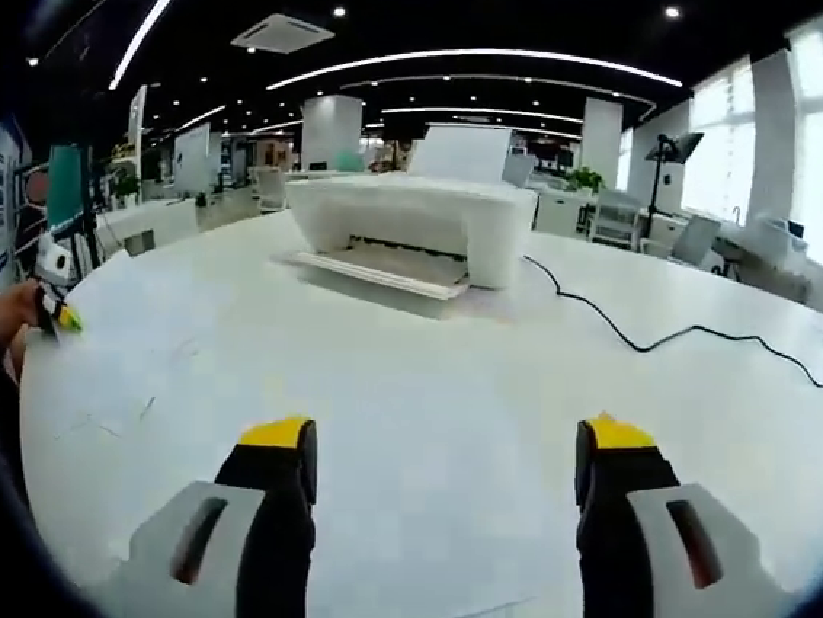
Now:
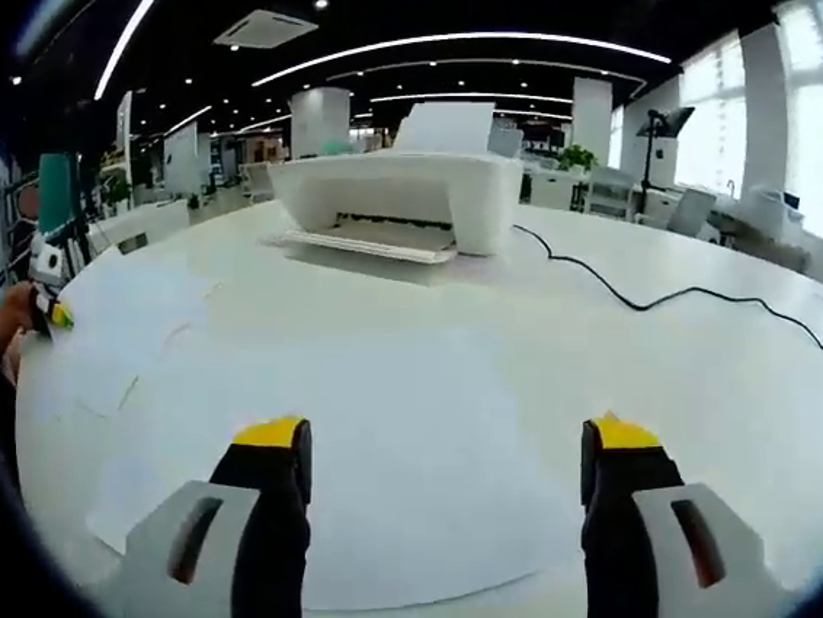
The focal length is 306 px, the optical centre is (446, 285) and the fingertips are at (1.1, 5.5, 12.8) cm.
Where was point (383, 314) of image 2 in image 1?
[397, 350]
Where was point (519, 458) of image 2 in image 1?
[524, 492]
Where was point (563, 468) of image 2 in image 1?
[562, 501]
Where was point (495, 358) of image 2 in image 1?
[504, 398]
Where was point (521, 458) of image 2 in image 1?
[525, 492]
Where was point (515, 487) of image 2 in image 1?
[519, 518]
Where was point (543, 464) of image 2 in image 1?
[544, 497]
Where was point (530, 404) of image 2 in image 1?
[535, 443]
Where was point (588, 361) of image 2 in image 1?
[591, 403]
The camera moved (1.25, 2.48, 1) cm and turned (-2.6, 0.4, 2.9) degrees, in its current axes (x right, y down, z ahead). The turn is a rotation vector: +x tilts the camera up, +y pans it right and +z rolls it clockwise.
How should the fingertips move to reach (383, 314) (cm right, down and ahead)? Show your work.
Match in image 1: (397, 350)
Lens distortion: small
With the camera's turn undone = (397, 350) rotated by (2.6, -0.4, -2.9) degrees = (398, 338)
Parallax in y = 338 - 314 = 24 px
Pixels from centre = 338 - 285 = 53 px
Depth = (focal length · move down - pixels from centre · move ahead) / parallax = (306 · 2.48 - 53 · 1) / 24 = (758.88 - 53) / 24 = 705.88 / 24 = 29.4 cm
Right of the camera ≈ -6.2 cm
Down from the camera ≈ 2.9 cm
From the fingertips = (right, down, depth) - fingertips = (-6.2, 2.9, 29.4) - (1.1, 5.5, 12.8) = (-7.3, -2.6, 16.6) cm
Between the fingers? no
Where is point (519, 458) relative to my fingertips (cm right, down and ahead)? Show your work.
Match in image 1: (524, 492)
Lens distortion: too large to triangulate
Estimated depth ≈ 15.1 cm
Right of the camera ≈ 4.2 cm
Down from the camera ≈ 9.9 cm
From the fingertips = (right, down, depth) - fingertips = (4.2, 9.9, 15.1) - (1.1, 5.5, 12.8) = (3.1, 4.4, 2.3) cm
Between the fingers? no
